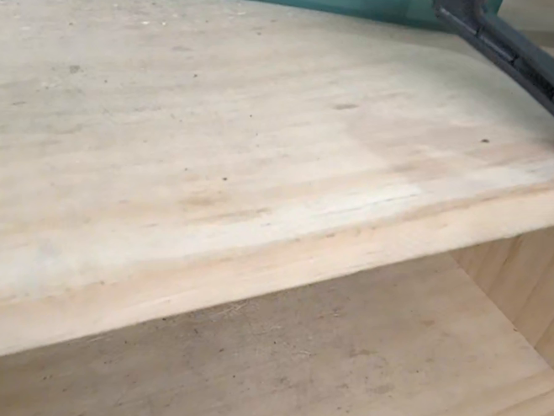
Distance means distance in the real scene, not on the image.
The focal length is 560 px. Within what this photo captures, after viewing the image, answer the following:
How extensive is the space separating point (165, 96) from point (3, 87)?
1.92 inches

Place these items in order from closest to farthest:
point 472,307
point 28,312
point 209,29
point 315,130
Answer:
1. point 28,312
2. point 315,130
3. point 209,29
4. point 472,307

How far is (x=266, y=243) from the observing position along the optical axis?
0.130 meters

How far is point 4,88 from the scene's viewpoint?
0.169 meters

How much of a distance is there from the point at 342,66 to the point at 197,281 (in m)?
0.110

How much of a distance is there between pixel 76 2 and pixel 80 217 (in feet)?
0.424

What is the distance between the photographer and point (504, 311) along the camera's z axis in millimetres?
442

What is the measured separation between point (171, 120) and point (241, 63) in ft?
0.145

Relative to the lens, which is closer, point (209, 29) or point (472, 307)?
point (209, 29)

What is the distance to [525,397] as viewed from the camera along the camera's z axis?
0.383 meters

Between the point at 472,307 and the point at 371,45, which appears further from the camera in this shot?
the point at 472,307

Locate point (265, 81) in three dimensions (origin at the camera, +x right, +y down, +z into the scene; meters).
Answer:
(-0.005, -0.038, 0.191)

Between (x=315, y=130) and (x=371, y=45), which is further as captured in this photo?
(x=371, y=45)

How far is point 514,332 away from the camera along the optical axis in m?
0.430

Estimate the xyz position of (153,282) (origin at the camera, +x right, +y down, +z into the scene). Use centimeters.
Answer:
(-2.7, 1.5, 11.9)

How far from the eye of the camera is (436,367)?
394 millimetres

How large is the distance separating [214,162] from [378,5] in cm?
12.1

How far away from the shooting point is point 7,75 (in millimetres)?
174

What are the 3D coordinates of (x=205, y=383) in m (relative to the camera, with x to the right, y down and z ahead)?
(-0.048, 0.107, 0.357)

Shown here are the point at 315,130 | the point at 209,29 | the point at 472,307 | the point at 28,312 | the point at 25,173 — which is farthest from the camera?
the point at 472,307

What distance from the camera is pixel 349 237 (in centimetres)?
13.8

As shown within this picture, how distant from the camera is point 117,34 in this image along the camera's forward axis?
0.205 m

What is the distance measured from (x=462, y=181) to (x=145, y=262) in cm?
8.9
